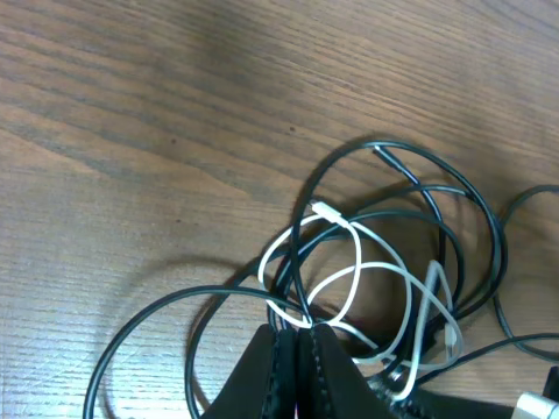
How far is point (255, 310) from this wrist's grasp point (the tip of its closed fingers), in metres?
0.147

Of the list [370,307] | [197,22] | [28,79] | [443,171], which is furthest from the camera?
[443,171]

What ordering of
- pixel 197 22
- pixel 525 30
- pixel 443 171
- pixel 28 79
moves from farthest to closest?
pixel 525 30
pixel 443 171
pixel 197 22
pixel 28 79

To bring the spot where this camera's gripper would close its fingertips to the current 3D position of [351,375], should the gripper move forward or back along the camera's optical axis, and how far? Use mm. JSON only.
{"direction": "back", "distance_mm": 27}

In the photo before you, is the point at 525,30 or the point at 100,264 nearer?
the point at 100,264

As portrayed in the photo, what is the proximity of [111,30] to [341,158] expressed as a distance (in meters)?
0.164

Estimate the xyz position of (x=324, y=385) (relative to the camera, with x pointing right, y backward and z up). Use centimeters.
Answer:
(0.8, -6.5, -3.0)

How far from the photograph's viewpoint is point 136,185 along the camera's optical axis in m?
0.222

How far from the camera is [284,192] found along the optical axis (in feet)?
0.821

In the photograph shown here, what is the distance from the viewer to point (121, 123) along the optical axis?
0.729 ft

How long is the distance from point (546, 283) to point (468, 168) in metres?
0.128

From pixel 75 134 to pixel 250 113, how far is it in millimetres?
103

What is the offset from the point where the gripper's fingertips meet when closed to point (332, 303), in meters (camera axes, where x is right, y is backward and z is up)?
(0.034, -0.160, -0.029)

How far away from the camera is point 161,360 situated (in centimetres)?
21.9

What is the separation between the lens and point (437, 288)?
0.923 feet

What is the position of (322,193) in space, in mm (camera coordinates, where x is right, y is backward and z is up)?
(29, -259, 11)

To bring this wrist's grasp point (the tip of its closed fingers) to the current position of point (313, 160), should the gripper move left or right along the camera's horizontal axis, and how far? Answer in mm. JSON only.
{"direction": "right", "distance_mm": 21}

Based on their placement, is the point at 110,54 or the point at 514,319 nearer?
the point at 110,54

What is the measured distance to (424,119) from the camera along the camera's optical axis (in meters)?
0.291

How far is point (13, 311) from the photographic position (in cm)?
19.9

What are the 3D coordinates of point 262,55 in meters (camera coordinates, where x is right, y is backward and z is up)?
(-0.011, -0.253, 0.103)

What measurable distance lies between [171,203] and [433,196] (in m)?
0.193

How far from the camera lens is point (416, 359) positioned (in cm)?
25.6

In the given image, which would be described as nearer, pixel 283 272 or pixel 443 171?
pixel 283 272

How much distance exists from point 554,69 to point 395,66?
0.182 m

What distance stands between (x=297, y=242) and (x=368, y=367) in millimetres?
102

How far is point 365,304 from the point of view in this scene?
10.33 inches
